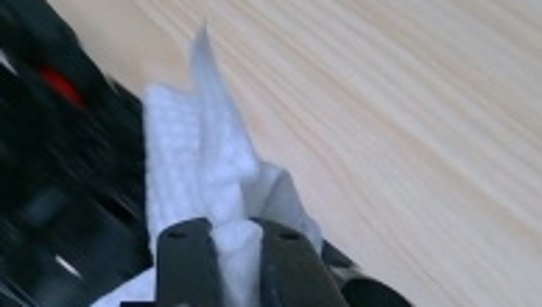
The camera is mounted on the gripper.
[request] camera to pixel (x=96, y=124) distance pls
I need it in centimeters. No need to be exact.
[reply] approx. 16 centimeters
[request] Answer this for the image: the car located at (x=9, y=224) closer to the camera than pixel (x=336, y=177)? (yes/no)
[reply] yes
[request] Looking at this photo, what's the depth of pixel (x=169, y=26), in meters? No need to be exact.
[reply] approx. 0.21 meters
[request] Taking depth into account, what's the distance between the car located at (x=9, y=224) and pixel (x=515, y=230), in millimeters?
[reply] approx. 130 millimeters
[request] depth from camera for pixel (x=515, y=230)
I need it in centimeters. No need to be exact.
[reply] approx. 17 centimeters
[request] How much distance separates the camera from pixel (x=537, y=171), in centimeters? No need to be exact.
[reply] approx. 18 centimeters
